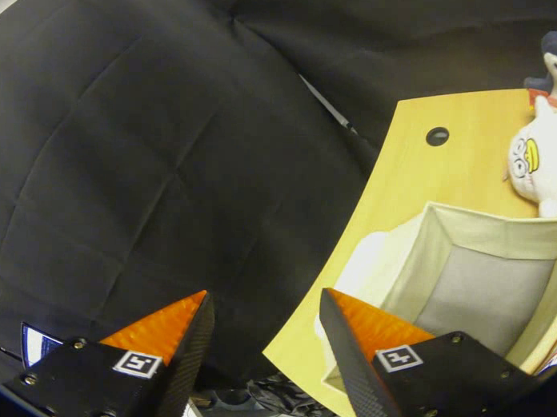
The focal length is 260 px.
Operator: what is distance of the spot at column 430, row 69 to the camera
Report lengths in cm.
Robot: 50.0 cm
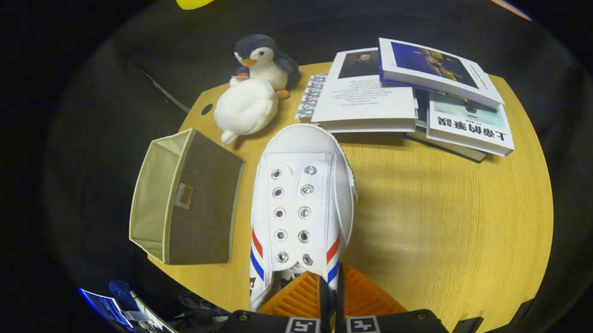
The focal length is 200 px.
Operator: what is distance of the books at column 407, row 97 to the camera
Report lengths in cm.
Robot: 24.6 cm
